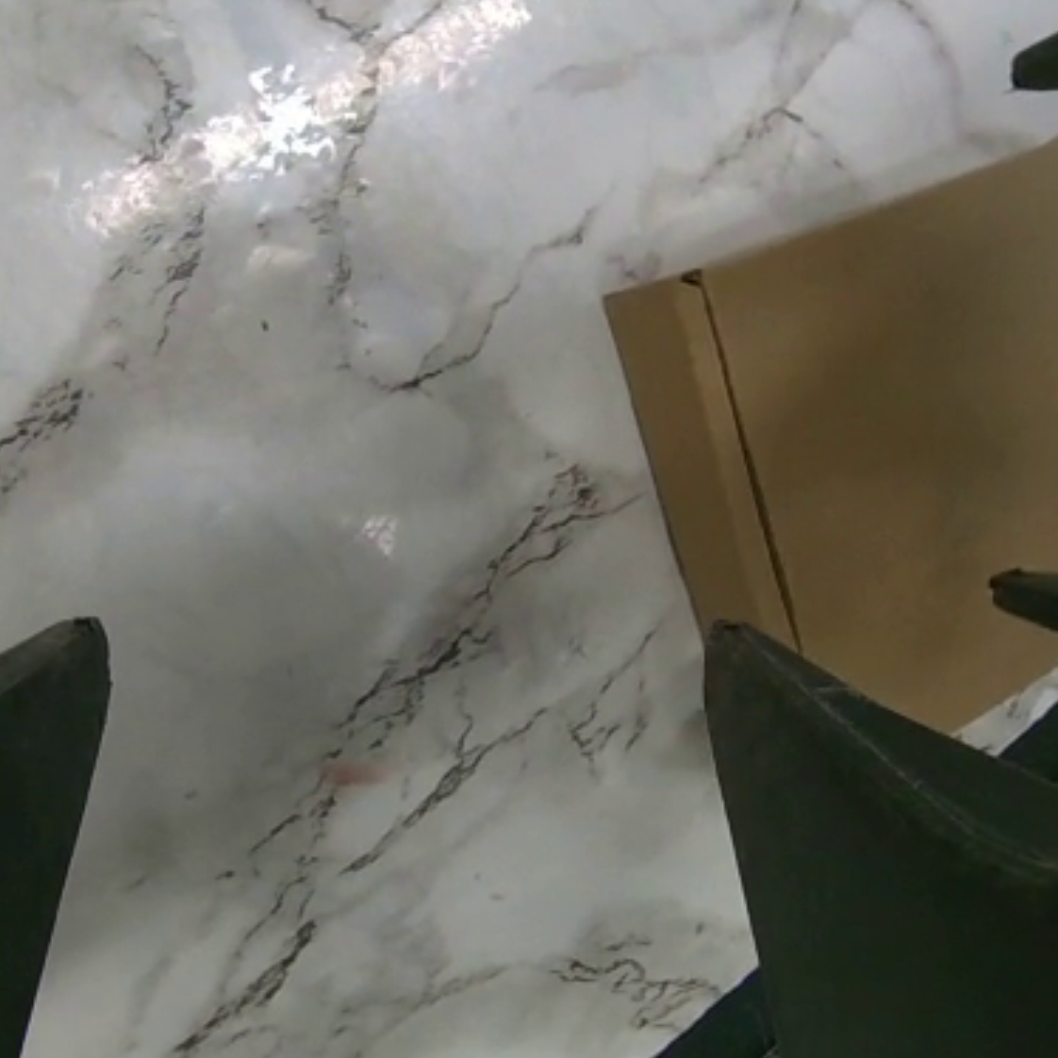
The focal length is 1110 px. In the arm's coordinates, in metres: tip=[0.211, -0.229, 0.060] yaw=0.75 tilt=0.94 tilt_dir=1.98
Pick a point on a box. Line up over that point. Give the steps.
Box: at (951, 454)
Where the gripper would land: (301, 614)
Error right in the image ≈ 0.124 m
Error up in the image ≈ 0.028 m
Image right, in the arm's axes = (cos(yaw), sin(yaw)) = (cos(0.75), sin(0.75)) = (0.732, 0.682)
Image up, in the arm's axes = (-sin(yaw), cos(yaw)) = (-0.682, 0.732)
Move = error right × image right + error up × image up = 0.124 × (0.732, 0.682) + 0.028 × (-0.682, 0.732) = (0.072, 0.105) m
Target = tip + move = (0.211, -0.229) + (0.072, 0.105) = (0.283, -0.124) m
Distance to move = √(0.072² + 0.105²) = 0.127 m
Already lined up (within 0.02 m)? 0.127 ≥ 0.02, so no
